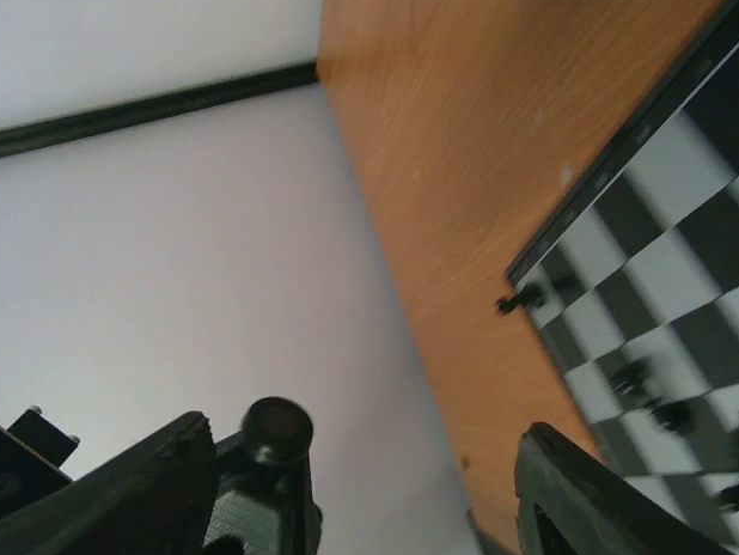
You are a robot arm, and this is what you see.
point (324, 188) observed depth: 74.6 centimeters
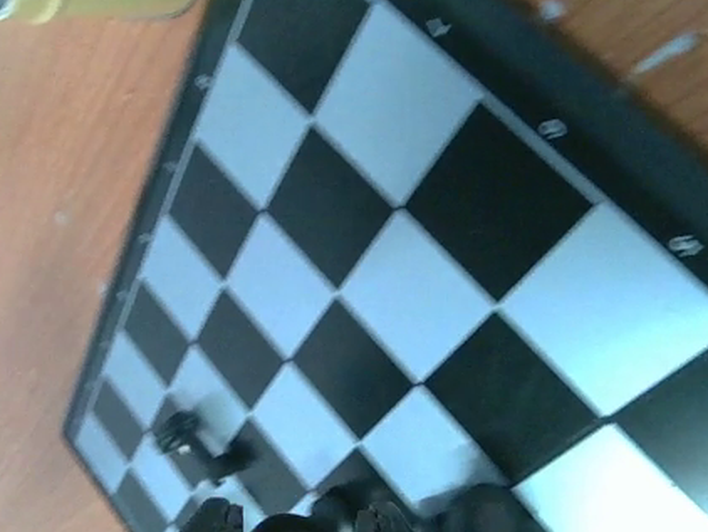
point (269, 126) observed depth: 17.1 centimeters
